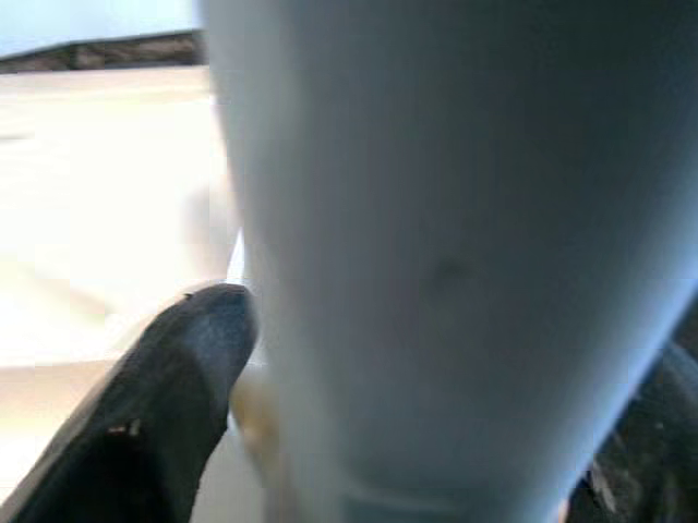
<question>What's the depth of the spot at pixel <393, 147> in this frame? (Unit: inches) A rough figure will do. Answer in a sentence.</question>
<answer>From where the picture was taken, the spot at pixel <393, 147> is about 3 in away.</answer>
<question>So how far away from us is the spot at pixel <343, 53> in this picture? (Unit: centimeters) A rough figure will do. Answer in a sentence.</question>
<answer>The distance between the lens and the spot at pixel <343, 53> is 7 cm.</answer>
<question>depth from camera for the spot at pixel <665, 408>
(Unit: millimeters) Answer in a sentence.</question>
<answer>In this image, the depth of the spot at pixel <665, 408> is roughly 60 mm.</answer>
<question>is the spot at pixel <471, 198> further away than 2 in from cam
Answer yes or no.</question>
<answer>Yes</answer>
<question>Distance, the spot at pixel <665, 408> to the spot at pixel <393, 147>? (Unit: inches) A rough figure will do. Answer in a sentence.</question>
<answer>The segment joining the spot at pixel <665, 408> and the spot at pixel <393, 147> has a length of 2 in.</answer>
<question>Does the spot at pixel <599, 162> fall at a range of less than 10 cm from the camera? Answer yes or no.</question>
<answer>Yes</answer>
